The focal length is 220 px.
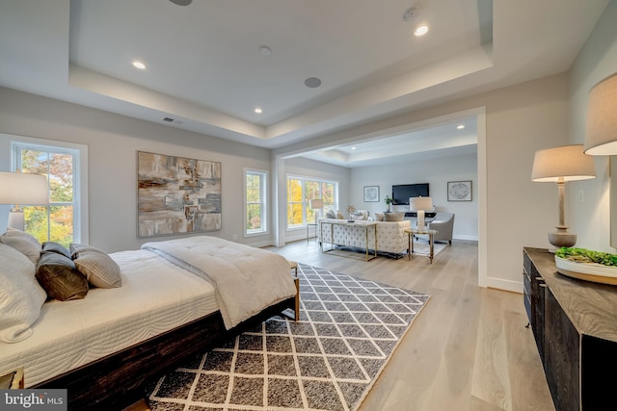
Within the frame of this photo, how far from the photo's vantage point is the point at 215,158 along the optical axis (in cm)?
494

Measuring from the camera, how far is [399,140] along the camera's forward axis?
21.2ft

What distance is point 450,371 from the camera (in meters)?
1.62

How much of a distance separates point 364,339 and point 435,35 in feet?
10.4

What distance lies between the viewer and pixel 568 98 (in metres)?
2.59

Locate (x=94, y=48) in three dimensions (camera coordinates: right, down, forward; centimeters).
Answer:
(-241, -177, 249)

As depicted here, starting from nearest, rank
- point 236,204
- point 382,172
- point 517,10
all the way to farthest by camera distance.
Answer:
1. point 517,10
2. point 236,204
3. point 382,172

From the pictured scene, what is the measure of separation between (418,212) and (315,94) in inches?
126

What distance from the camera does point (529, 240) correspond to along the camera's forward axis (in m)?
2.86

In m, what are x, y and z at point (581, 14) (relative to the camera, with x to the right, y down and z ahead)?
(2.31, -1.61, 1.86)

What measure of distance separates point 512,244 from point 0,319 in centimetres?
454

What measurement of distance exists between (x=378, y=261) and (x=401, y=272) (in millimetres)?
760

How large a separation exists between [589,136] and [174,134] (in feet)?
17.2

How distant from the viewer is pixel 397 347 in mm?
1889

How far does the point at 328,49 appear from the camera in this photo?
2.57 metres

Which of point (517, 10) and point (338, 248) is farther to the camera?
point (338, 248)

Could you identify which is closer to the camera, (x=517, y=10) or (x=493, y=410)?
(x=493, y=410)

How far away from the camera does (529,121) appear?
2.82m

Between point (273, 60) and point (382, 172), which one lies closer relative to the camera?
point (273, 60)

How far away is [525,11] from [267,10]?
2210 mm

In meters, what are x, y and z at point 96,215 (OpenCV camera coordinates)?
(-3.32, 0.15, 3.46)

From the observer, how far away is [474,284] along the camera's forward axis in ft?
10.6

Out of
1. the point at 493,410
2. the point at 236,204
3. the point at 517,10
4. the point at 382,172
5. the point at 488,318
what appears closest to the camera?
the point at 493,410
